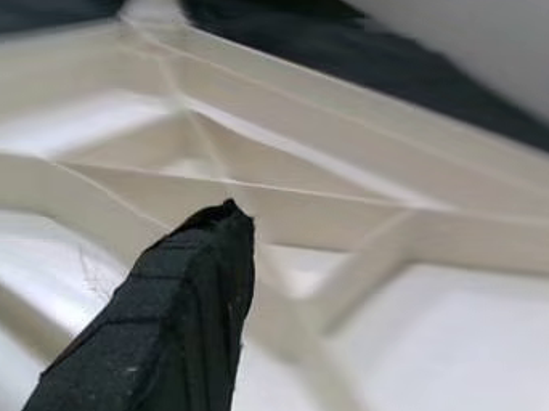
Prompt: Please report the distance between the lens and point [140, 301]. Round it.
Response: 8 cm

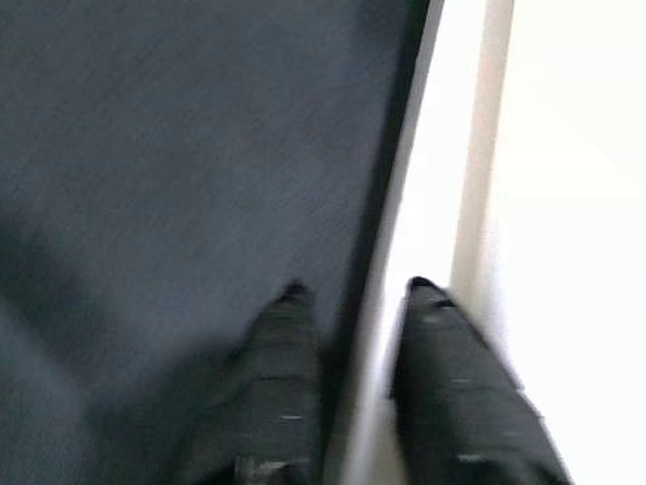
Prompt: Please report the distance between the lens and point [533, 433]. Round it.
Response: 6 cm

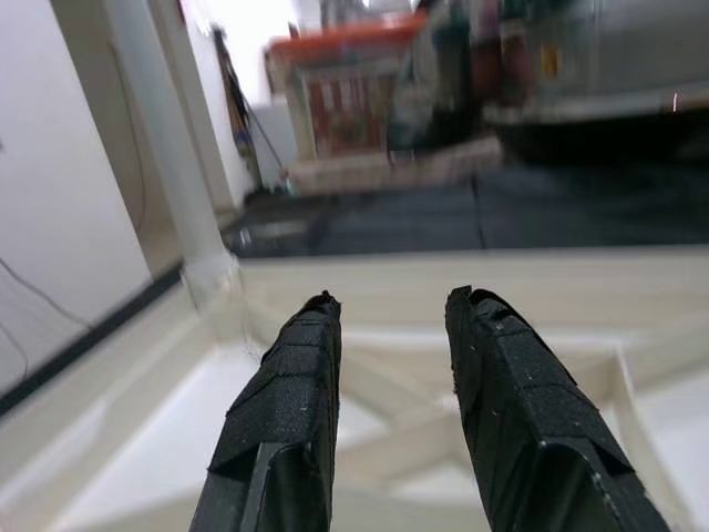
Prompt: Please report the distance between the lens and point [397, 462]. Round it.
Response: 22 cm

